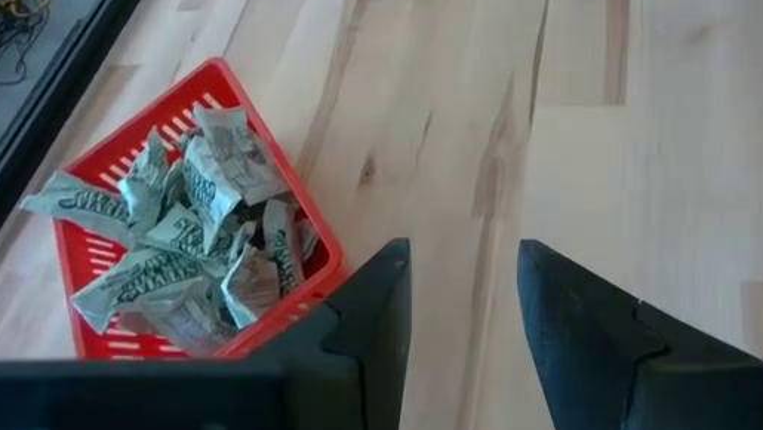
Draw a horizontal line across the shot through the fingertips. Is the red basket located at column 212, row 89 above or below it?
above
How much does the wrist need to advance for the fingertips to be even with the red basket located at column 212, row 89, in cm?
16.3 cm
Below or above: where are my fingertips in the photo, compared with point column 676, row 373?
above
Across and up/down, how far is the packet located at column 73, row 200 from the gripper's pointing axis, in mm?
184 mm to the left / 37 mm down
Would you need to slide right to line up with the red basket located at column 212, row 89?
nope
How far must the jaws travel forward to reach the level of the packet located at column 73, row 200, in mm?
121 mm
